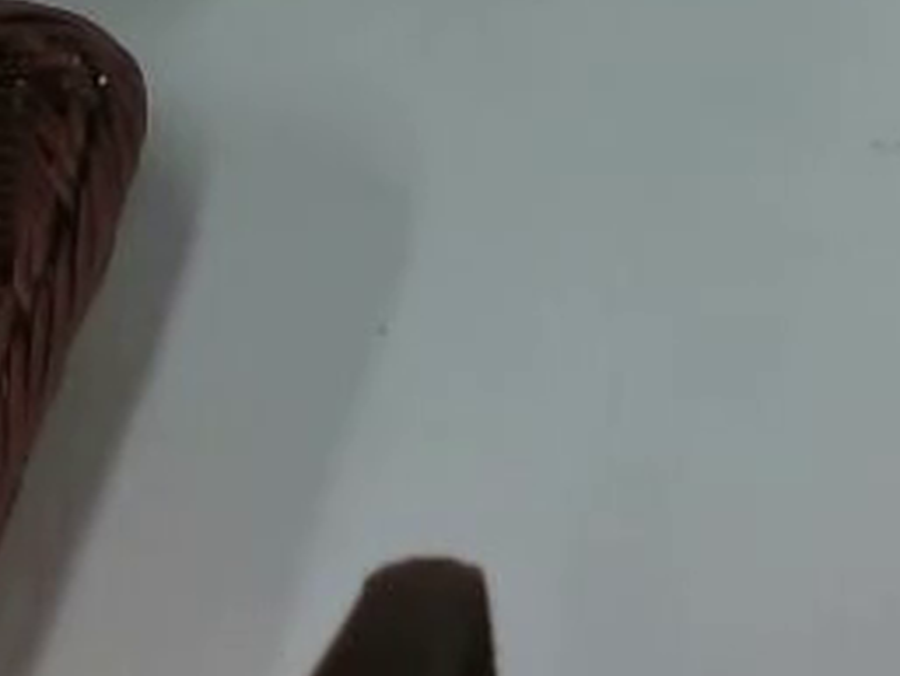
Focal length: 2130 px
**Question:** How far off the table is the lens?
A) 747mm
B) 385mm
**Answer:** B

